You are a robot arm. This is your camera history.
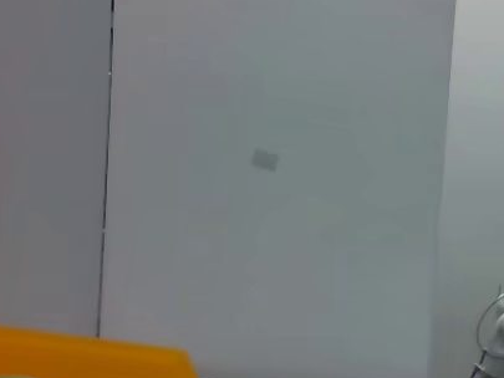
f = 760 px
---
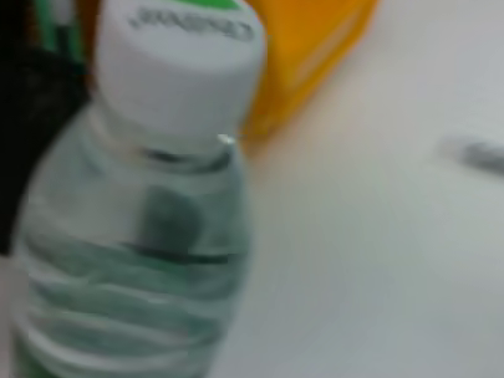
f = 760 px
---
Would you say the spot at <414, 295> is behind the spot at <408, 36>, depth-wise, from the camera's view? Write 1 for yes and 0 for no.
0
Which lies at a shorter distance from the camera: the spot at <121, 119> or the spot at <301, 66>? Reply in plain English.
Of the spot at <121, 119> and the spot at <301, 66>, the shallower in depth is the spot at <121, 119>.
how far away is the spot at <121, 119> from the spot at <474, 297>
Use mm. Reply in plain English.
The estimated distance from the spot at <121, 119> to the spot at <474, 297> is 260 mm.
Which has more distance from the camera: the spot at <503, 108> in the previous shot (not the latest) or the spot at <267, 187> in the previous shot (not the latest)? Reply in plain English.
Of the pair the spot at <267, 187> in the previous shot (not the latest) and the spot at <503, 108> in the previous shot (not the latest), the one farther out is the spot at <503, 108> in the previous shot (not the latest).
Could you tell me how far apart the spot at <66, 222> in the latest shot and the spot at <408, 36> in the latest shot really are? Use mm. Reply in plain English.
The estimated distance from the spot at <408, 36> in the latest shot to the spot at <66, 222> in the latest shot is 390 mm.
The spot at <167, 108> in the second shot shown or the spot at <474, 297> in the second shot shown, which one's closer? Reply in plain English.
For the spot at <474, 297> in the second shot shown versus the spot at <167, 108> in the second shot shown, closer to the camera is the spot at <167, 108> in the second shot shown.
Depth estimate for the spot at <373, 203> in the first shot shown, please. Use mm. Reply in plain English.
The z-distance from the camera to the spot at <373, 203> in the first shot shown is 862 mm.
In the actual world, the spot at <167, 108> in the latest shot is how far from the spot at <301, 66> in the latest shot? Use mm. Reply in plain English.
The spot at <301, 66> in the latest shot lies at a distance from the spot at <167, 108> in the latest shot of about 220 mm.
